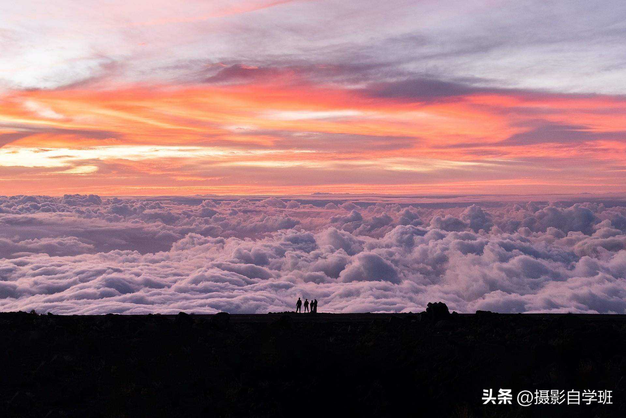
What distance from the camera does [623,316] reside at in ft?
107

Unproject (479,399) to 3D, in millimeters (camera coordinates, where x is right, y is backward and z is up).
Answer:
(5001, -16047, -5705)

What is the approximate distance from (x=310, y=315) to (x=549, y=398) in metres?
17.9

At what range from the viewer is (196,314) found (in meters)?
34.4

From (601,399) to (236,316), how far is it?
20.5m

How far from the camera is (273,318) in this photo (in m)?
30.7

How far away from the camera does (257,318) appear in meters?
30.8

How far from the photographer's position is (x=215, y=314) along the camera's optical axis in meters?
26.1

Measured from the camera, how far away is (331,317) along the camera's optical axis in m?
31.3

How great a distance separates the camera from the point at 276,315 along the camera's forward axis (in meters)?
32.2

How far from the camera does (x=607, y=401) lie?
50.9ft

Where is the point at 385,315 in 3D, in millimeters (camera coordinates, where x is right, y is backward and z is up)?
(4492, -33281, -6621)

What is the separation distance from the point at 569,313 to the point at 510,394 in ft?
39.3

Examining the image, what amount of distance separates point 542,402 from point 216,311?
5166 cm

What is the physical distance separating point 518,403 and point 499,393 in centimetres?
75

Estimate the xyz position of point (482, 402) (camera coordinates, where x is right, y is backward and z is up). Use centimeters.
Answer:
(502, -1584, -573)
